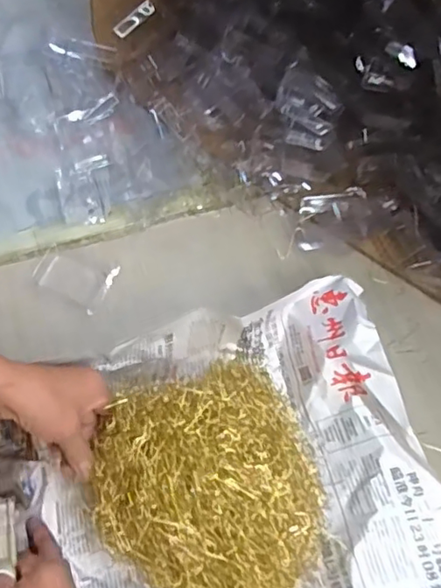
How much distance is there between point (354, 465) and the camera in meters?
0.581

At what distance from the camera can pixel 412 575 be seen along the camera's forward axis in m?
0.543

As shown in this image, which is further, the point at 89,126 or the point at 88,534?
the point at 89,126

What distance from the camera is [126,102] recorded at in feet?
2.362

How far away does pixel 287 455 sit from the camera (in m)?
0.516

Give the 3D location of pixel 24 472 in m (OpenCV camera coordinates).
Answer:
(-0.172, 0.152, 0.493)

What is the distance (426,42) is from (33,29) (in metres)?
0.510

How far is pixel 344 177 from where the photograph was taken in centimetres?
72.5

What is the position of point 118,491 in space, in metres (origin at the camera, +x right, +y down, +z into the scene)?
(-0.086, 0.156, 0.473)

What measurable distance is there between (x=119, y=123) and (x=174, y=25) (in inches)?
5.59

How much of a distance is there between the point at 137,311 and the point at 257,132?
26.0 cm

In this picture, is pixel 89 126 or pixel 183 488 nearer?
pixel 183 488

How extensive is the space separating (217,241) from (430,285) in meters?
0.247

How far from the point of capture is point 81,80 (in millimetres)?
734

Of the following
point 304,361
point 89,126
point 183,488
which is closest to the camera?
point 183,488

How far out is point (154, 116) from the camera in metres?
0.728

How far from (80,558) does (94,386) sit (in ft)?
0.575

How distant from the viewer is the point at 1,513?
489 mm

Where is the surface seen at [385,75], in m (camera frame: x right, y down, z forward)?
(0.181, -0.249, 0.648)

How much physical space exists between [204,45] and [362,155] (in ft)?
0.783

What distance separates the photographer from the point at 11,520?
0.486m

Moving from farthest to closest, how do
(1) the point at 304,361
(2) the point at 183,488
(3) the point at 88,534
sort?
(1) the point at 304,361 > (3) the point at 88,534 > (2) the point at 183,488
